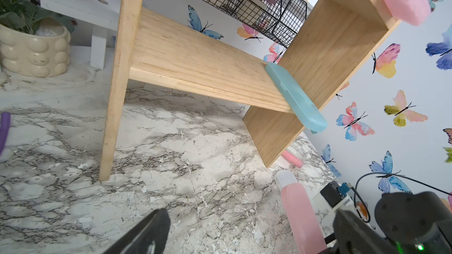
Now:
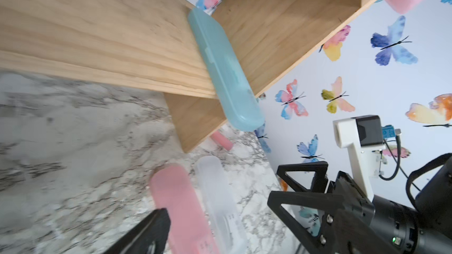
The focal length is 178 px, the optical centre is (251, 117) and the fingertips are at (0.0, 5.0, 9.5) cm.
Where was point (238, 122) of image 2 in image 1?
[310, 123]
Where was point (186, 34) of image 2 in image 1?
[266, 77]
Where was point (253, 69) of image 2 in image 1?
[313, 92]
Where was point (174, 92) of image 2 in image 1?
[268, 107]
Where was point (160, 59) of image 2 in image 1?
[259, 90]
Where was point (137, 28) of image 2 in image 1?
[247, 77]
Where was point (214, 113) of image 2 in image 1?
[287, 131]
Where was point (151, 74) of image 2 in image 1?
[258, 97]
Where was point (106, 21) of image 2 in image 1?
[236, 75]
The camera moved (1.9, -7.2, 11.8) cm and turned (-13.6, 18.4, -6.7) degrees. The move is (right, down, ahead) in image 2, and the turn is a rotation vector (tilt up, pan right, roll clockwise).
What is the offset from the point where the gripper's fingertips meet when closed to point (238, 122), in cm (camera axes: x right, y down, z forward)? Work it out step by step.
Match in image 1: (310, 123)
Lens distortion: small
Corrected for the turn = (310, 123) rotated by (13.6, -18.4, 6.7) degrees = (253, 84)
Shift in y = 84 - 122 = -38 px
Pixels from centre = 84 - 117 = -33 px
Depth = (focal length * move down - pixels from centre * move ahead) / shift = (178 * (-7.2) - (-33) * 11.8) / (-38) = (-1281.6 - (-389.4)) / (-38) = -892.2 / (-38) = 23.5 cm
Right of the camera ≈ -1.7 cm
Down from the camera ≈ 0.5 cm
From the fingertips = (right, down, depth) - fingertips = (-1.7, 0.5, 23.5) - (0.0, 5.0, 9.5) = (-1.7, -4.5, 14.0) cm
If I closed now, would that point be between the fingertips? no
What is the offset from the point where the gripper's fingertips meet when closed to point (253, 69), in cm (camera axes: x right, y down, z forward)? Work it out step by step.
Match in image 1: (313, 92)
Lens distortion: small, but non-square pixels can throw off triangulation
Depth ≈ 32.7 cm
Right of the camera ≈ 0.5 cm
Down from the camera ≈ -8.3 cm
From the fingertips = (right, down, depth) - fingertips = (0.5, -8.3, 32.7) - (0.0, 5.0, 9.5) = (0.5, -13.3, 23.2) cm
If I closed now, would that point be between the fingertips? no
